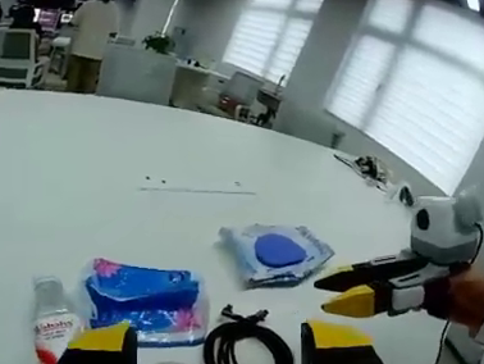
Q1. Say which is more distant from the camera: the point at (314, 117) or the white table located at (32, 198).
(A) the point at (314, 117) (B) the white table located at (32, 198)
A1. (A)

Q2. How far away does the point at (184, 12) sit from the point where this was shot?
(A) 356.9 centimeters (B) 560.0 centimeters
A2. (B)

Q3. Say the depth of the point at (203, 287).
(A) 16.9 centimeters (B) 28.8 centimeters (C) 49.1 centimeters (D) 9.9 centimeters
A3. (B)

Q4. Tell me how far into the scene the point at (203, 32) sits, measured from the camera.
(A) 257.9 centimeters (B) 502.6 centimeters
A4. (B)

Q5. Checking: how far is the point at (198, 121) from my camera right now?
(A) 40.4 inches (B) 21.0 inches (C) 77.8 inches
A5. (A)

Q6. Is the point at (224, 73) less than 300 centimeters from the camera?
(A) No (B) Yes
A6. (A)

